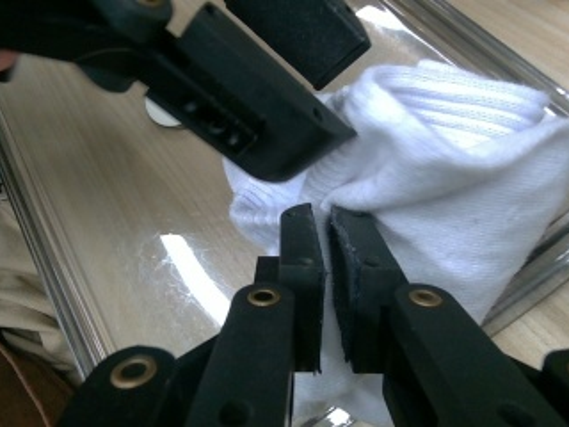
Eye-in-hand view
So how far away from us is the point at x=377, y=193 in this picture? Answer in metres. The camera is 0.085 metres from the point at x=377, y=193.
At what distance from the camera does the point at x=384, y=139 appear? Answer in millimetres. Around 79 millimetres.
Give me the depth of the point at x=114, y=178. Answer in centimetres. It's roughly 18.0 centimetres from the lens.
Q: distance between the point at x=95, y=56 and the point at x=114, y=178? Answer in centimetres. My estimate is 12.1 centimetres.
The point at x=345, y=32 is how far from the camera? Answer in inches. I'd estimate 4.1 inches.
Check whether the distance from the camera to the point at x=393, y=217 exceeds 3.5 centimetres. yes
